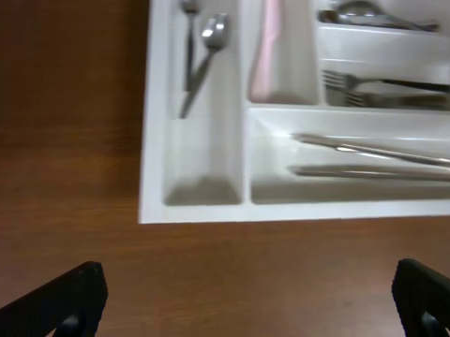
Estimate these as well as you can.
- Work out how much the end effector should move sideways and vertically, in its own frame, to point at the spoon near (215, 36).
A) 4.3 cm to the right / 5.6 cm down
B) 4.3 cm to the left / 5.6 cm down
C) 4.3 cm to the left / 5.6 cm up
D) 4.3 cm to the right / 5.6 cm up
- C
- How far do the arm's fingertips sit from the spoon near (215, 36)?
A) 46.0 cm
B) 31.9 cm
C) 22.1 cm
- B
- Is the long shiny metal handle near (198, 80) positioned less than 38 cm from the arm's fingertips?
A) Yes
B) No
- A
